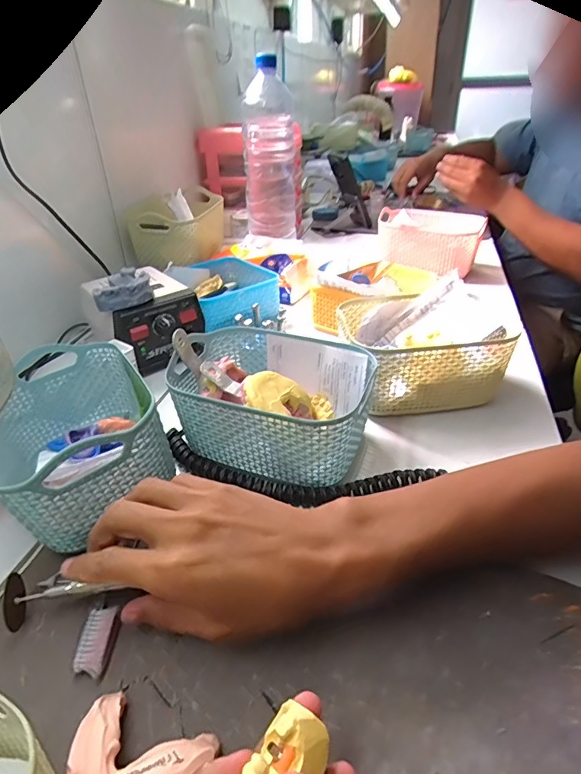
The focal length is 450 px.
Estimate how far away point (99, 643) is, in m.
0.266
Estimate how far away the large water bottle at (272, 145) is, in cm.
73.5
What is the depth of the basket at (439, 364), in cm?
47.3
